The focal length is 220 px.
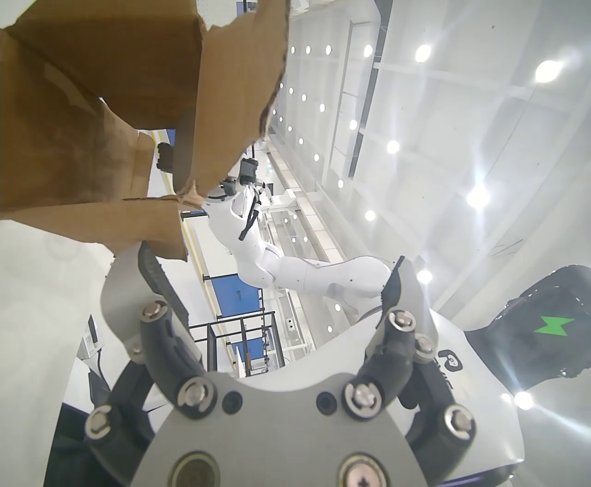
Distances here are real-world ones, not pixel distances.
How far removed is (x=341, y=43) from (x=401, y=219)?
4319 millimetres

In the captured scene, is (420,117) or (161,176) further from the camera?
(420,117)

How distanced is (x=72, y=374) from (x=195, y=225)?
312.0 centimetres

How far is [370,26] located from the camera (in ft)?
13.916

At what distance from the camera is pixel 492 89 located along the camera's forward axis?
3.030 metres

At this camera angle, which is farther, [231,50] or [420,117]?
[420,117]

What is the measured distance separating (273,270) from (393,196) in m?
5.093

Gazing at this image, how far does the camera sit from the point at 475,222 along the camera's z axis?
3.718 meters

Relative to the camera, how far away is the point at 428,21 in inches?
134.80

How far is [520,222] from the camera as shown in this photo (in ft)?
10.874

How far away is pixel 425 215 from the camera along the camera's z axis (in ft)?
14.081

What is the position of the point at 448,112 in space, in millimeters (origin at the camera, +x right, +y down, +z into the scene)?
(2869, -2338, 3626)

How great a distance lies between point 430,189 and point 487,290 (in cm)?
206.2

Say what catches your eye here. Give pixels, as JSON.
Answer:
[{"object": "carton", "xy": [106, 115]}]

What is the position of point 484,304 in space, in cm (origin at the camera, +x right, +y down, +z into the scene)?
(359.6, 100.3, 373.4)

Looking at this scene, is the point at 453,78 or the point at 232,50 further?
the point at 453,78

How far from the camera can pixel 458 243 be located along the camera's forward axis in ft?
13.104

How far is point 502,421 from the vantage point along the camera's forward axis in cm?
25.8
